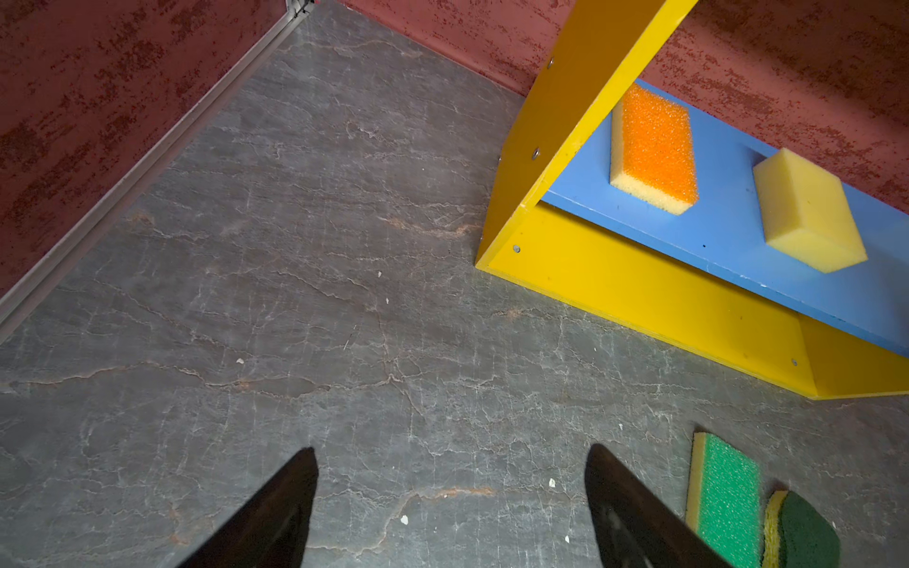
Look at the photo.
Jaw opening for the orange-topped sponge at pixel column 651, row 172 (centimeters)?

7.5 centimeters.

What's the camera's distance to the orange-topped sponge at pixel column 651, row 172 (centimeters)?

26.2 centimeters.

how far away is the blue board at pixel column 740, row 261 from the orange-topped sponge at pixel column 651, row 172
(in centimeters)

11.5 centimeters.

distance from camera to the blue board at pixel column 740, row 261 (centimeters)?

28.3 centimeters.

